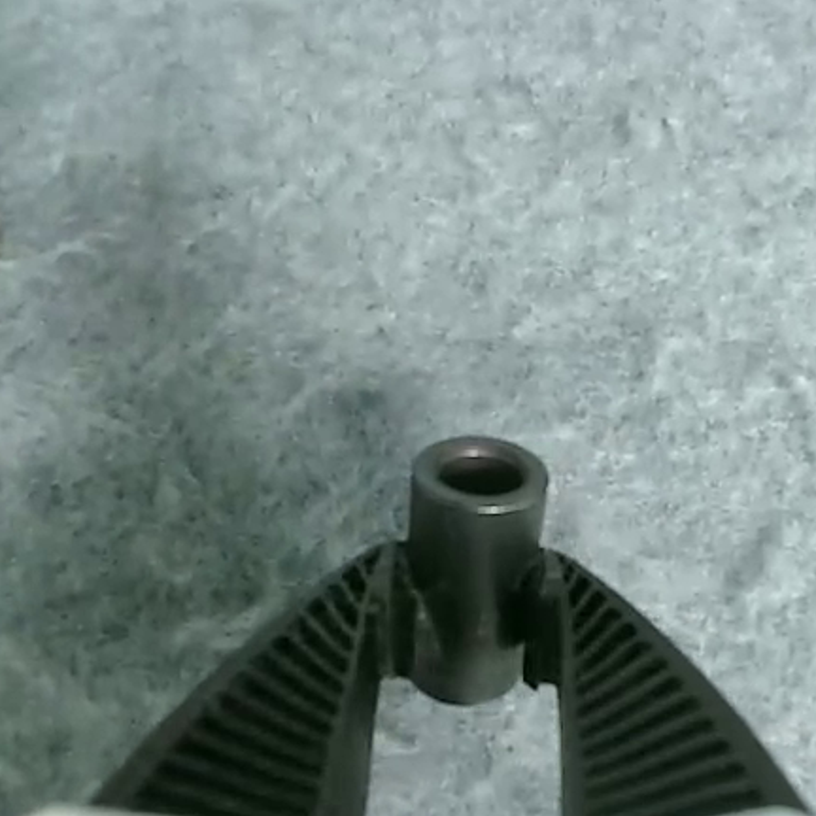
1. Would a 40 millimeters slot accommodate the dark sleeve near <478, 563> widthwise? Return a boolean.
true
2. Give the depth of the dark sleeve near <478, 563> relative to the camera. (Unit: millimetres)
120
3. What's the biggest dimension of the dark sleeve near <478, 563> (millimetres)?
41
